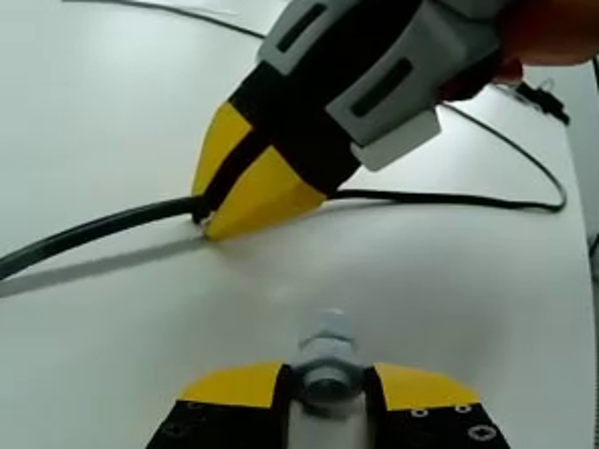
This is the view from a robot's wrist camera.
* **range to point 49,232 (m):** 0.139
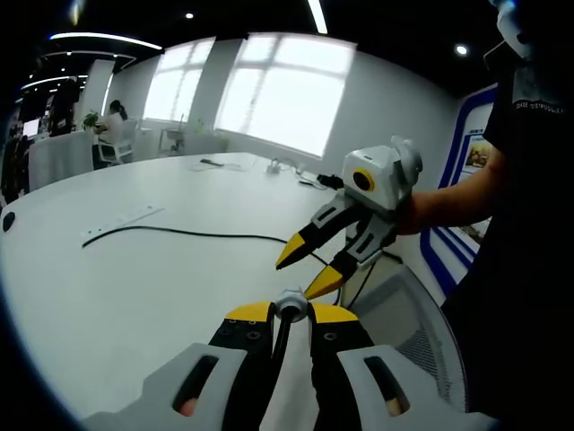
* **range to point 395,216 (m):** 0.190
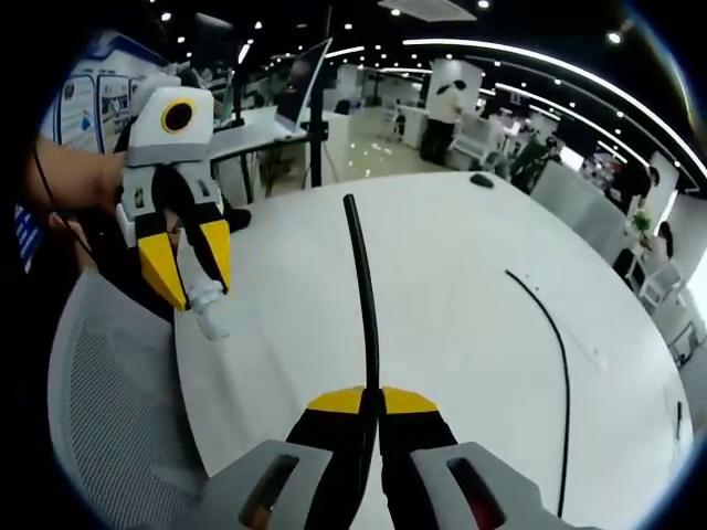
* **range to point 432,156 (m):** 3.221
